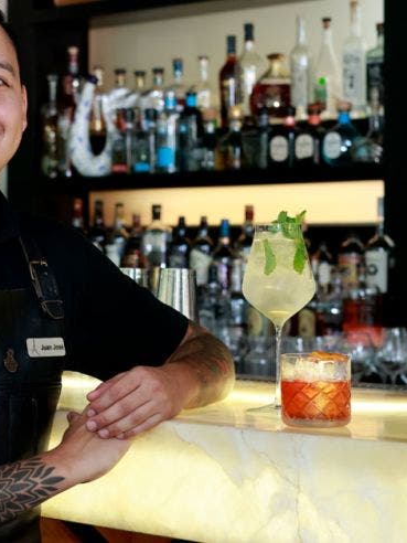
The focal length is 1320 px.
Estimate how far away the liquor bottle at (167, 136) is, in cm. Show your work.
Opposite edges: (168, 90), (165, 173)
Physical span ≈ 24.5 cm
Apparent span = √((168 - 165)² + (173 - 90)²) = 83 px
Distance = focal length × physical span / apparent span = 1320 × 24.5 / 83 = 389.6 cm
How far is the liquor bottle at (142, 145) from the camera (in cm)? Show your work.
Opposite edges: (144, 109), (143, 173)
Physical span ≈ 19.1 cm
Apparent span = √((144 - 143)² + (173 - 109)²) = 64 px
Distance = focal length × physical span / apparent span = 1320 × 19.1 / 64 = 393.9 cm
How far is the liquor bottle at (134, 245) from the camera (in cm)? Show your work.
Opposite edges: (133, 214), (133, 267)
Physical span ≈ 16.2 cm
Apparent span = 267 - 214 = 53 px
Distance = focal length × physical span / apparent span = 1320 × 16.2 / 53 = 403.5 cm
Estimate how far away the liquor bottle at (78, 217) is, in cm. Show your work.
Opposite edges: (80, 197), (78, 232)
Physical span ≈ 11.1 cm
Apparent span = √((80 - 78)² + (232 - 197)²) = 35 px
Distance = focal length × physical span / apparent span = 1320 × 11.1 / 35 = 418.6 cm
